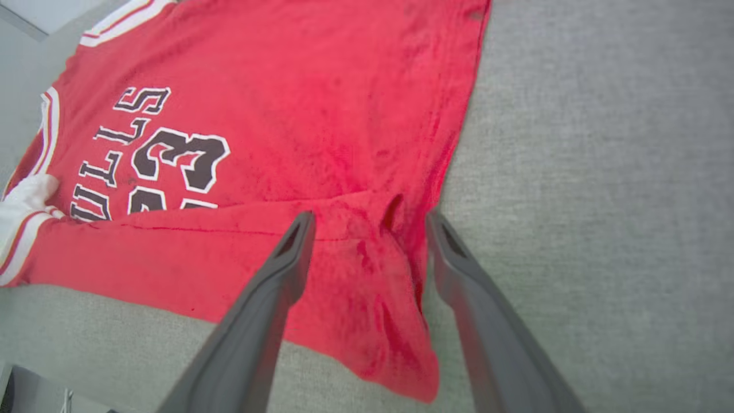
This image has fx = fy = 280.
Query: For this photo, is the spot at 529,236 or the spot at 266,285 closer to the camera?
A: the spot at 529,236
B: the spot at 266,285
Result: B: the spot at 266,285
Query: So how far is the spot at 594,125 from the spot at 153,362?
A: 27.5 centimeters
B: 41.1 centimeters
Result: A: 27.5 centimeters
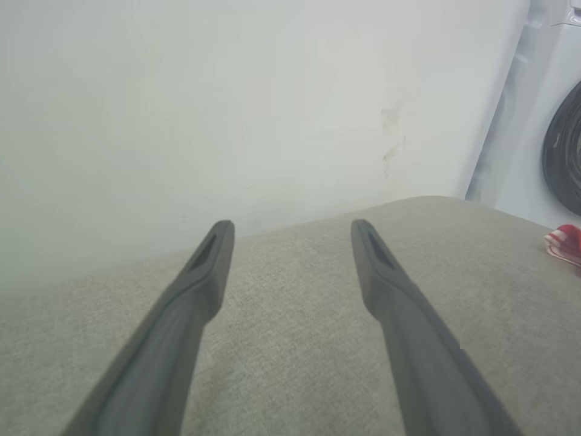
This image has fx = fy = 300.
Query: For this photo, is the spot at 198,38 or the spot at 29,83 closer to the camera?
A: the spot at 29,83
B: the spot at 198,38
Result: A: the spot at 29,83
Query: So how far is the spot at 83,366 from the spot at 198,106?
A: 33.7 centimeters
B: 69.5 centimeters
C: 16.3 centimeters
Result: A: 33.7 centimeters
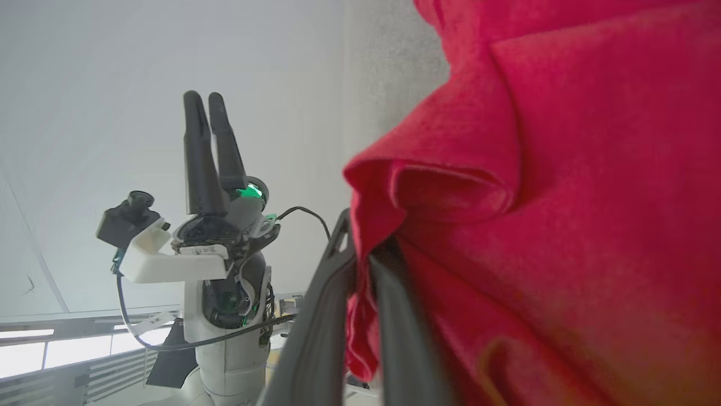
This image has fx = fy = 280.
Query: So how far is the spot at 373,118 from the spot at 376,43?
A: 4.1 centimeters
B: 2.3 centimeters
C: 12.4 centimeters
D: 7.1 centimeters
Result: D: 7.1 centimeters
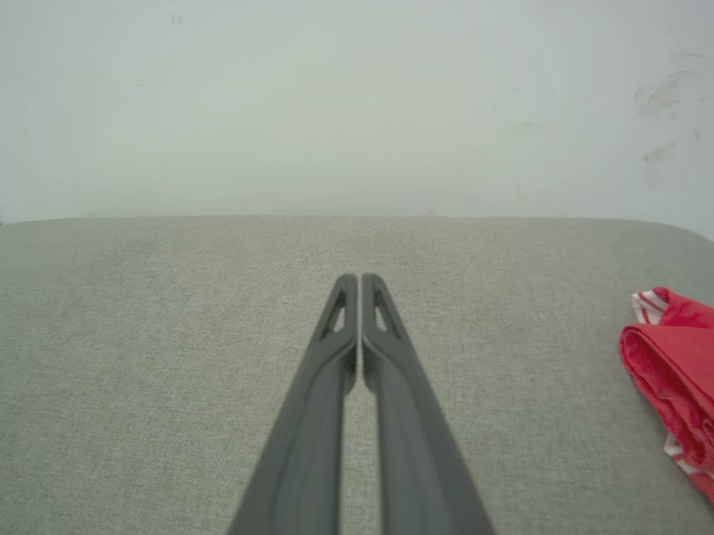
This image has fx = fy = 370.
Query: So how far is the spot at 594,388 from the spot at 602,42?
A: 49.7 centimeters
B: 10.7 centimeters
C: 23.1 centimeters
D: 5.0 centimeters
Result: A: 49.7 centimeters
